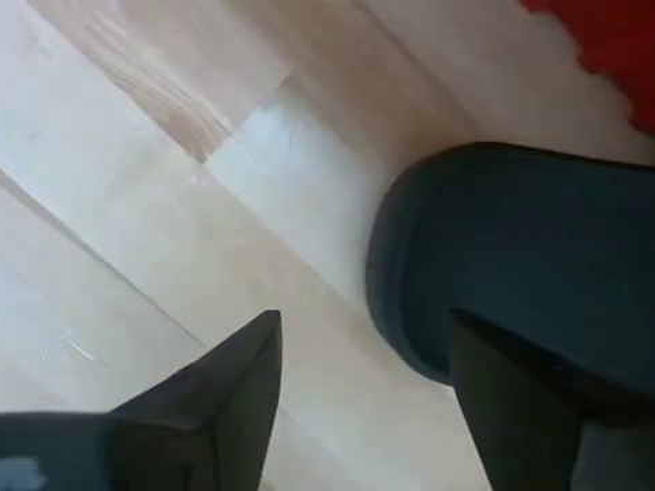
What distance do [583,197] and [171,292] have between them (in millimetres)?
138

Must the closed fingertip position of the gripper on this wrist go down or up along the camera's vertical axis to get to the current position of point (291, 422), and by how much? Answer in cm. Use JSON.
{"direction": "down", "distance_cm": 4.1}

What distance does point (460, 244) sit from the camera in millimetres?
141

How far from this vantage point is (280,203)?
148mm

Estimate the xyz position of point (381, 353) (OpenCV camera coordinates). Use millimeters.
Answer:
(19, 38, 156)

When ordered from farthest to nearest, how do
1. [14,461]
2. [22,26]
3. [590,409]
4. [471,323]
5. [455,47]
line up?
[455,47] > [22,26] > [471,323] > [590,409] > [14,461]

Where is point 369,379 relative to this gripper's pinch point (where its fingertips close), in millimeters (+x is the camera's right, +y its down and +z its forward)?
(5, 28, 47)

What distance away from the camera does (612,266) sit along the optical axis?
147 millimetres

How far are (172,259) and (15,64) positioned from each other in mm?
75

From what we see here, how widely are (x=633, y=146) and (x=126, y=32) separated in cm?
18.5

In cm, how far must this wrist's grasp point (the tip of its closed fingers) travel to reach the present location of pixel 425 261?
3.9

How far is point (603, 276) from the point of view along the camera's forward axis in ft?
0.483

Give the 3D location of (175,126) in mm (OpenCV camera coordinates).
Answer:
(-49, -38, 142)

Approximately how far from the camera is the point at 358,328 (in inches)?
6.07

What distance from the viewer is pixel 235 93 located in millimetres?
144

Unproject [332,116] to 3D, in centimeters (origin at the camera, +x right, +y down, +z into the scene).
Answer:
(0.2, -4.3, 15.0)

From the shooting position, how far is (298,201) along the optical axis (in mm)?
149

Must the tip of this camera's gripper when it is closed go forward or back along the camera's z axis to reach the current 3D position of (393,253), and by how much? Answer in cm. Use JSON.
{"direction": "forward", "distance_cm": 3.1}

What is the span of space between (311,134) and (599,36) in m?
0.107

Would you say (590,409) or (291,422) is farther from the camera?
(291,422)

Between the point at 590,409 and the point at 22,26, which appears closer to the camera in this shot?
the point at 590,409

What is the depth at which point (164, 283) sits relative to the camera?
143 millimetres

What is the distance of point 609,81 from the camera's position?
0.546 ft

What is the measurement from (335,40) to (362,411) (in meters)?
0.128

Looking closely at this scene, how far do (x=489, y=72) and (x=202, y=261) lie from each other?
0.392 ft

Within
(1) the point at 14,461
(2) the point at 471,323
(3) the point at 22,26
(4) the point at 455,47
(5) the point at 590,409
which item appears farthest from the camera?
(4) the point at 455,47
